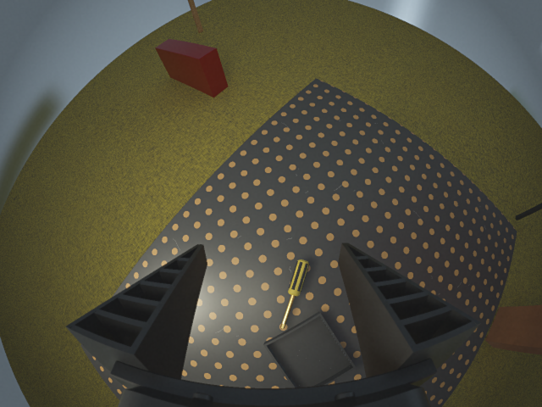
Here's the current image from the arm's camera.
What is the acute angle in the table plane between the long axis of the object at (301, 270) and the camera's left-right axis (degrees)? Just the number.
72
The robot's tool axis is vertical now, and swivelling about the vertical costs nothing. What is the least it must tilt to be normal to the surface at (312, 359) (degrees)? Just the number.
0
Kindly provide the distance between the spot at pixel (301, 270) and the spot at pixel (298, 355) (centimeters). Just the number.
17.2
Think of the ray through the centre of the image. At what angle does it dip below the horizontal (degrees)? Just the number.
69
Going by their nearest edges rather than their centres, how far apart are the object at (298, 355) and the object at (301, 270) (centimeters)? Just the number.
0.8
